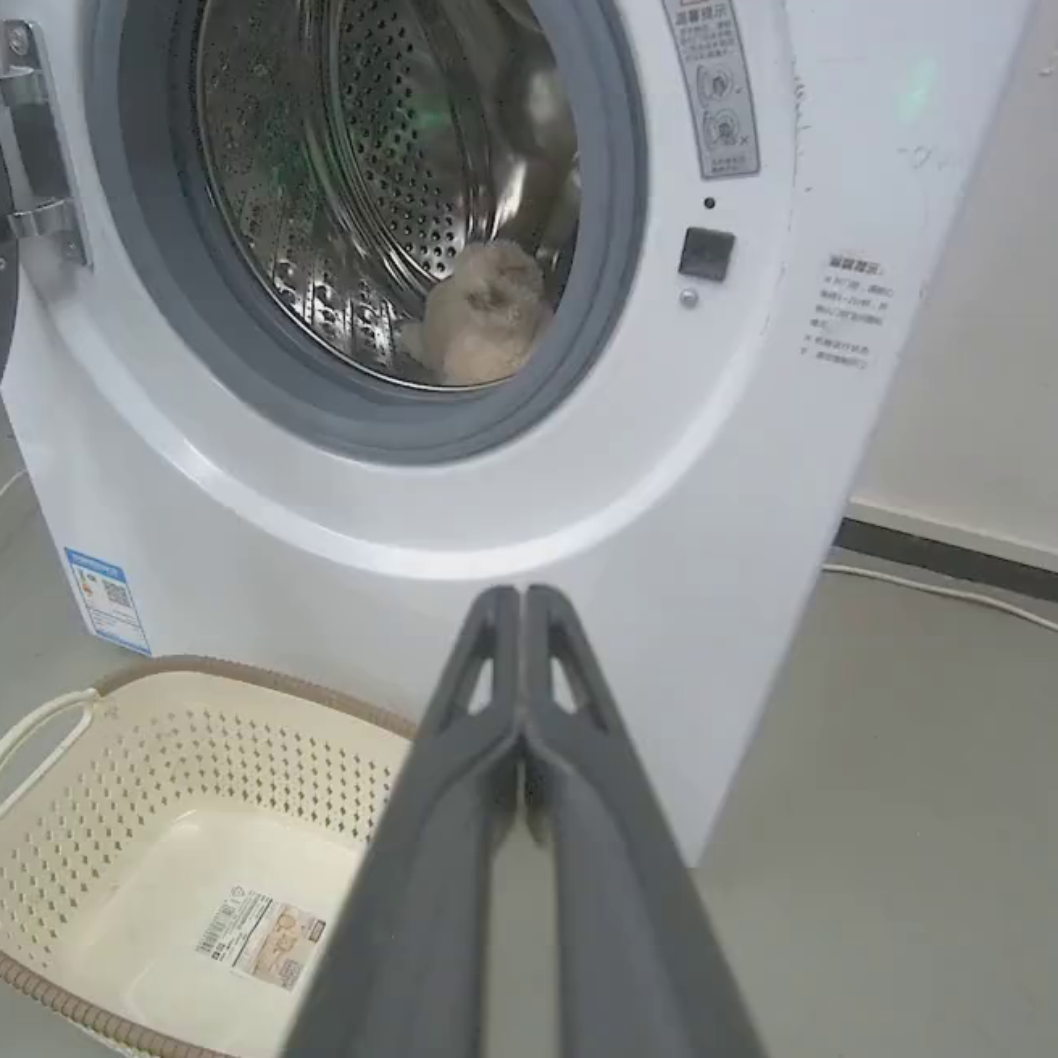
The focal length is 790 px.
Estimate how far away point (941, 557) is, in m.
0.963
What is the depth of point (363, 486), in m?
0.545
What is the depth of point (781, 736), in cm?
77.3
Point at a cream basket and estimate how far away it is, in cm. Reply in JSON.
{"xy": [144, 879], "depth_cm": 61.6}
